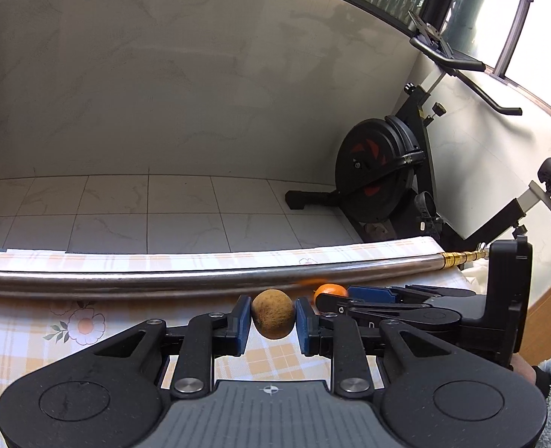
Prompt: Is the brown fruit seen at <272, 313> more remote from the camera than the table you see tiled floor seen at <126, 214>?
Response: no

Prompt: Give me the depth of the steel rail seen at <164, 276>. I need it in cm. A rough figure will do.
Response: 23 cm

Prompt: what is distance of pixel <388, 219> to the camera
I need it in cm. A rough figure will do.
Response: 113 cm

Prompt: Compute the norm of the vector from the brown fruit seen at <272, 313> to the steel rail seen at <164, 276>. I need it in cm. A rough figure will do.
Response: 14 cm

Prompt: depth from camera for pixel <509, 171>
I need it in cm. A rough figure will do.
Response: 80 cm

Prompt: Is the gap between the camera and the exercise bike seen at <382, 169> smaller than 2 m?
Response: yes

